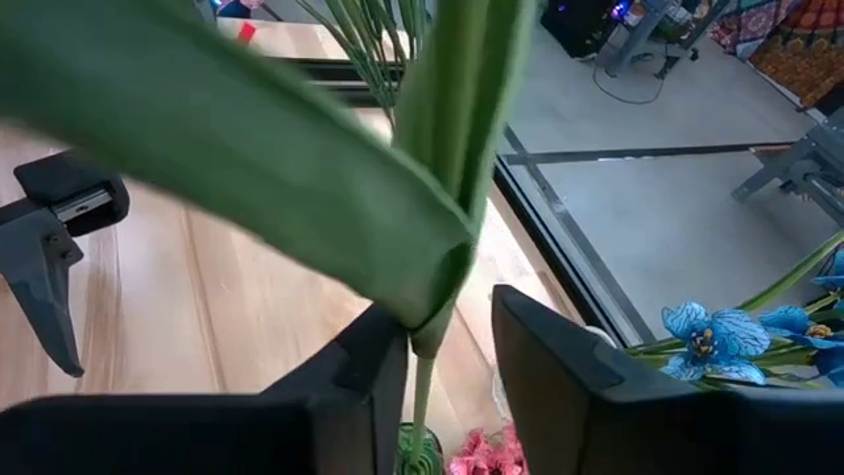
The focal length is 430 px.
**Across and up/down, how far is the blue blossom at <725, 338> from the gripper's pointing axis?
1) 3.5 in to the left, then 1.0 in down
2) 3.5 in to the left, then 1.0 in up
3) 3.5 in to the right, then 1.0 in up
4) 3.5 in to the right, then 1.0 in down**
4) 3.5 in to the right, then 1.0 in down

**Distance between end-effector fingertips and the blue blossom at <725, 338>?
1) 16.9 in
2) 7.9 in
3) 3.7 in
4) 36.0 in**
3) 3.7 in

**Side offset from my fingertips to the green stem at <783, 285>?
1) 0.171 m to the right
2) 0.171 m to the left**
1) 0.171 m to the right

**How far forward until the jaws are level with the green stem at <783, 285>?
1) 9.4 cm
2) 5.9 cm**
1) 9.4 cm

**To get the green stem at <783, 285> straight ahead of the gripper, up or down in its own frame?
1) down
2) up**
1) down

